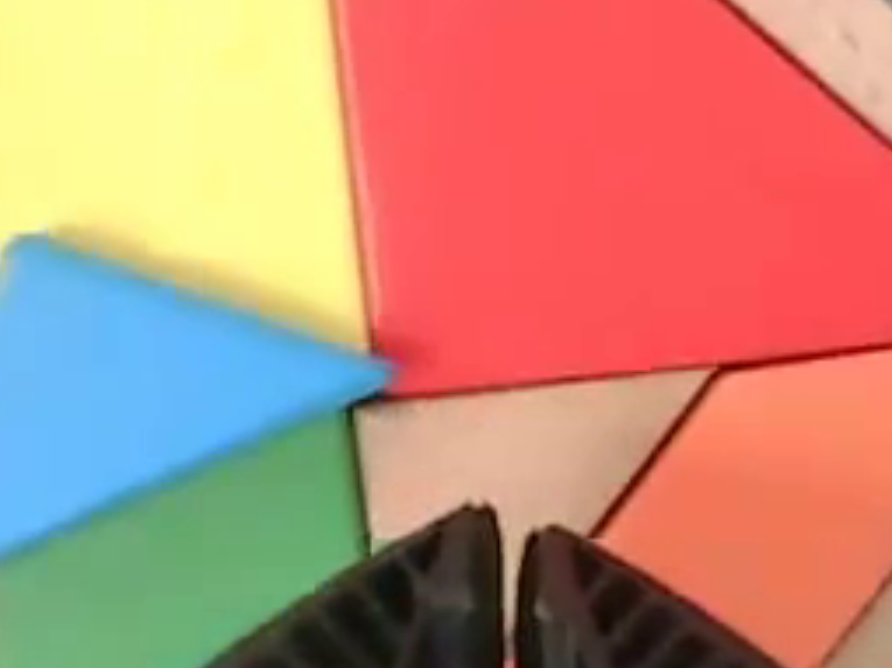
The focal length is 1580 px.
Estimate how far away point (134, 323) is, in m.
0.142
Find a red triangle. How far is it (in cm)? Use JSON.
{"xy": [606, 183], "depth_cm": 15.0}
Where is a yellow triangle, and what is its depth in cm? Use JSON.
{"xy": [124, 89], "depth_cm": 14.5}
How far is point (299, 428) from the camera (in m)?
0.147
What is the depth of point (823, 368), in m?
0.154
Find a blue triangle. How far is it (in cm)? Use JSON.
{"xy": [110, 382], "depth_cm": 14.2}
